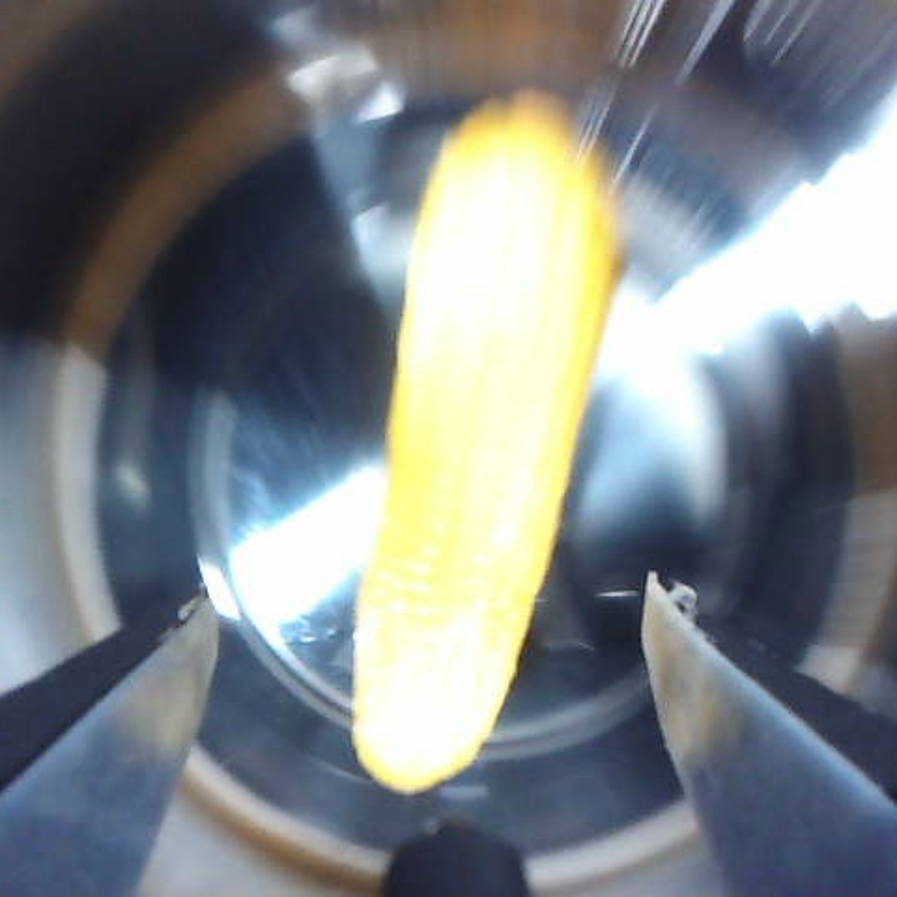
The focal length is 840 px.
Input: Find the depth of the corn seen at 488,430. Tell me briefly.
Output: The z-distance from the camera to the corn seen at 488,430 is 16.3 cm.
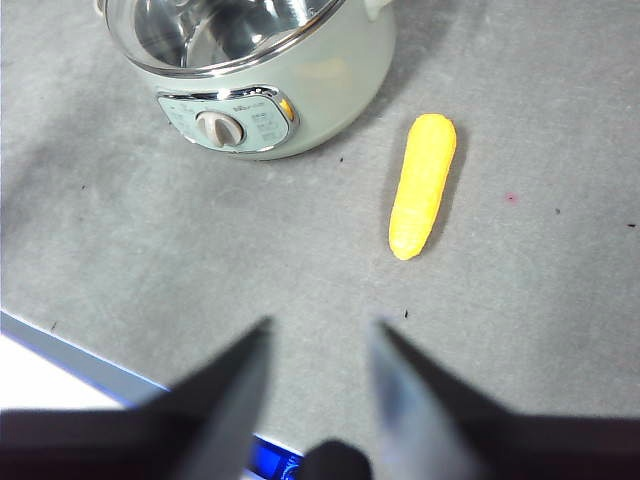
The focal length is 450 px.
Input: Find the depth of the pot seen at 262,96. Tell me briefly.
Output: The z-distance from the camera to the pot seen at 262,96 is 35.0 cm.
